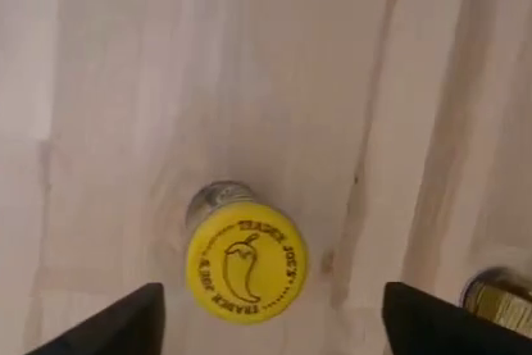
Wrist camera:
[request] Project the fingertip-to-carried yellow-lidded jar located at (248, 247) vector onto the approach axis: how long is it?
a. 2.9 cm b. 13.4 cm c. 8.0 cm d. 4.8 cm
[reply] d
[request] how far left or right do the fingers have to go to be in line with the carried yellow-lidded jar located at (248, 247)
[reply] 0.5 cm to the left.
